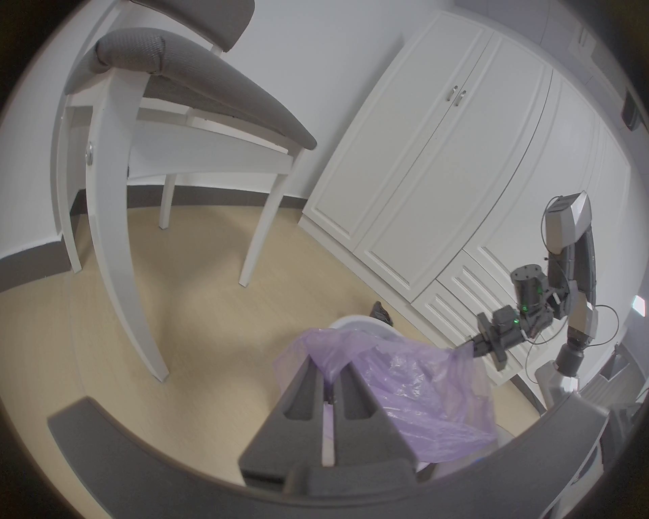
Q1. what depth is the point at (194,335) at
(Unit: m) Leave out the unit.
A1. 0.317

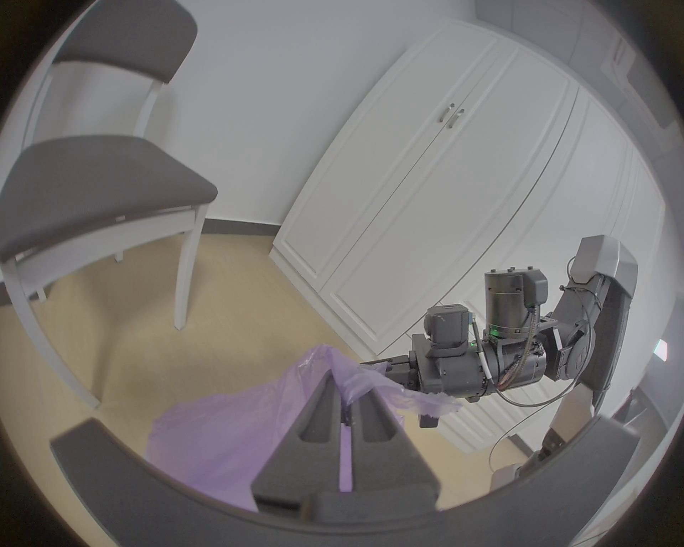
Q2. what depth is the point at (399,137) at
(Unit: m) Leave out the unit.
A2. 0.621

